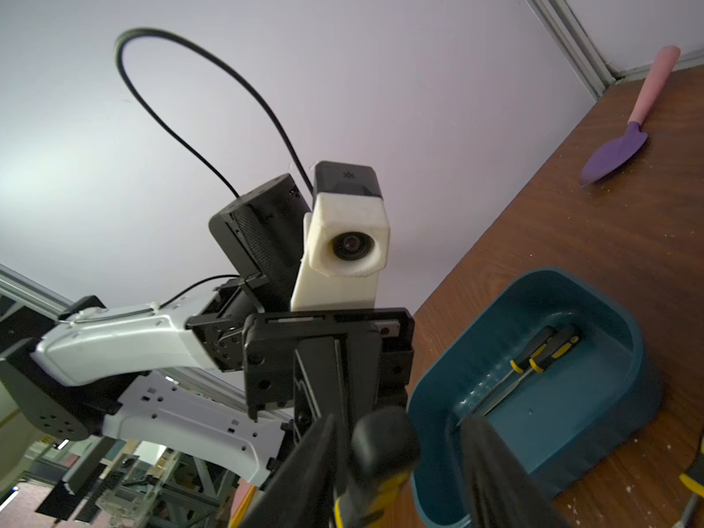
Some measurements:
### Need to know how much deeper the point at (139, 127) is than the point at (159, 327). Measure in centimeters.
29.3

### Need to know how much deeper the point at (168, 285) is than the point at (389, 124). Measure in centimeters.
9.6

### Distance of the point at (139, 222) from camera < 50 cm?
No

### Does the point at (414, 297) sit beyond the 110 cm mark from the camera?
No

### Say the depth of the point at (75, 215). Measure in centimeters.
62.8

### I'm wondering how far the point at (168, 285) is from the point at (139, 127). Measure in centimeters.
28.8

